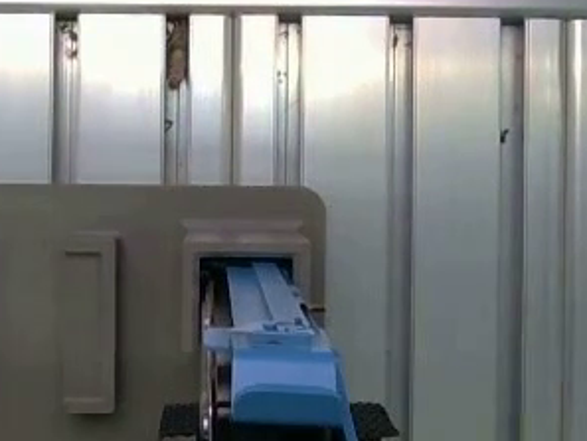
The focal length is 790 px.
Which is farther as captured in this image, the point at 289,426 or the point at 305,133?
the point at 305,133

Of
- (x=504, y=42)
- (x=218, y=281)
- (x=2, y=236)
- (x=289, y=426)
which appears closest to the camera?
(x=289, y=426)

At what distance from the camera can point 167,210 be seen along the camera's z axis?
0.27m

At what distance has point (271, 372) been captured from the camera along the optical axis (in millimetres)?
132

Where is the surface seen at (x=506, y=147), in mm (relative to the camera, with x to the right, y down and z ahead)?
(76, -27, 289)

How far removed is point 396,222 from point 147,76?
4.05 inches

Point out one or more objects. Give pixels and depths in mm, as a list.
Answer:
- fixture (16,307): 266 mm

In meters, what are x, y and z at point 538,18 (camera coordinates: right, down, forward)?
(0.087, -0.072, 0.282)

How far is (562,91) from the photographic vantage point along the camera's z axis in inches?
11.25

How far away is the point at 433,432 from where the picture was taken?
0.960 feet

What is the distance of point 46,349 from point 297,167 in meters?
0.11

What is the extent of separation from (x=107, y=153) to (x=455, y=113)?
4.89 inches

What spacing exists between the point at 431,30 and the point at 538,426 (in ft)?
0.48

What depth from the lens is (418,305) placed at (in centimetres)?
28.8

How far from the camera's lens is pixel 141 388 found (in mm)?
272

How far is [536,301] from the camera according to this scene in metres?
0.29

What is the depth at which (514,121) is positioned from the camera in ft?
0.94

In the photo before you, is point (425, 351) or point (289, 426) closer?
point (289, 426)
